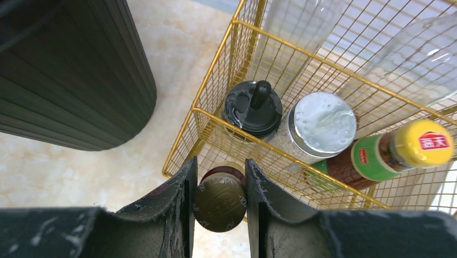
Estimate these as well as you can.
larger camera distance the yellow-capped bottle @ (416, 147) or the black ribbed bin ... The black ribbed bin
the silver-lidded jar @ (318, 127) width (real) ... 6 cm
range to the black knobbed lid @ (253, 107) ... 23 cm
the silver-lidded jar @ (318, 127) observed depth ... 20 cm
